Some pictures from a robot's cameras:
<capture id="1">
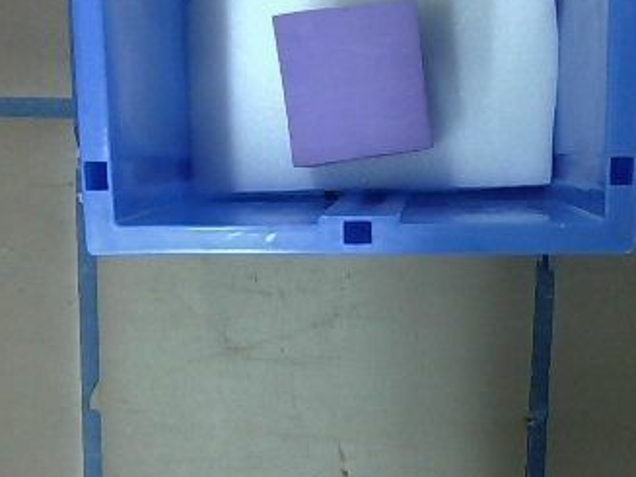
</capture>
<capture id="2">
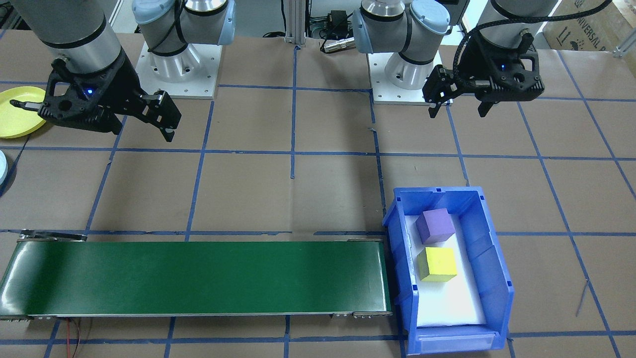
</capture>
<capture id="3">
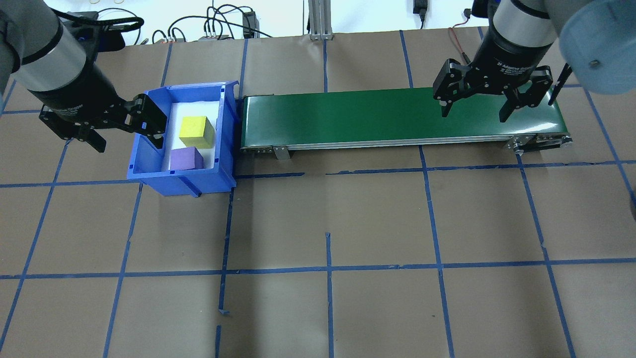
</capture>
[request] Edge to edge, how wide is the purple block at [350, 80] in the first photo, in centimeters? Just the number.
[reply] 5.7
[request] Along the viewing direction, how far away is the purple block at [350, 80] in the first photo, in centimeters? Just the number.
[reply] 36.4
